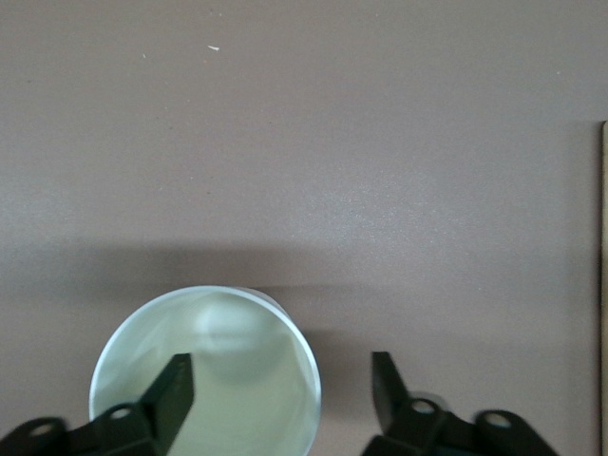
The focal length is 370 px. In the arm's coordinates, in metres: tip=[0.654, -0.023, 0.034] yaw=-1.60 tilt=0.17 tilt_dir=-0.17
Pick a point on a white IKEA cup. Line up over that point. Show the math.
White IKEA cup: at (256, 406)
Going straight down, the gripper lands at: (283, 346)
Error right in the picture ≈ -0.013 m
Error up in the picture ≈ -0.025 m
Picture right, in the arm's axes = (cos(yaw), sin(yaw)) = (cos(-1.60), sin(-1.60)) = (-0.029, -1.000)
Picture up, in the arm's axes = (-sin(yaw), cos(yaw)) = (1.000, -0.029)
Move = error right × picture right + error up × picture up = -0.013 × (-0.029, -1.000) + (-0.025) × (1.000, -0.029) = (-0.025, 0.014) m
Goal = tip + move = (0.654, -0.023) + (-0.025, 0.014) = (0.629, -0.009) m
Distance to move = √((-0.025)² + 0.014²) = 0.029 m
Already lined up (within 0.02 m)? 0.029 ≥ 0.02, so no
